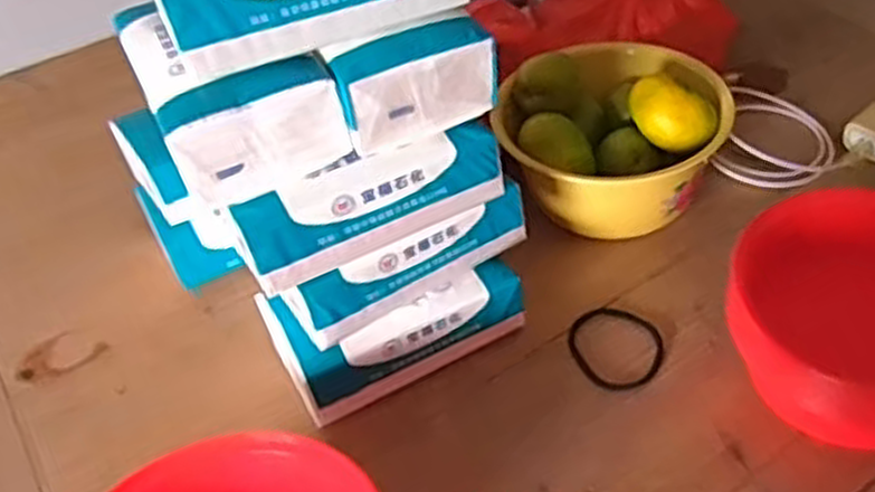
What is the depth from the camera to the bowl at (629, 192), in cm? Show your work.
Edge pixels: (491, 123), (735, 123)
Actual span parallel to the image plane ≈ 19.7 cm
Span in the image = 735 − 491 = 244 px
Focal length ≈ 880 px
Depth = focal length × actual span / span in the image = 880 × 19.7 / 244 = 71.0 cm
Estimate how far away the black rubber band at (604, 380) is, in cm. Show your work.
Edge pixels: (567, 349), (666, 349)
Actual span parallel to the image plane ≈ 7.0 cm
Span in the image = 666 − 567 = 99 px
Depth = focal length × actual span / span in the image = 880 × 7.0 / 99 = 62.2 cm
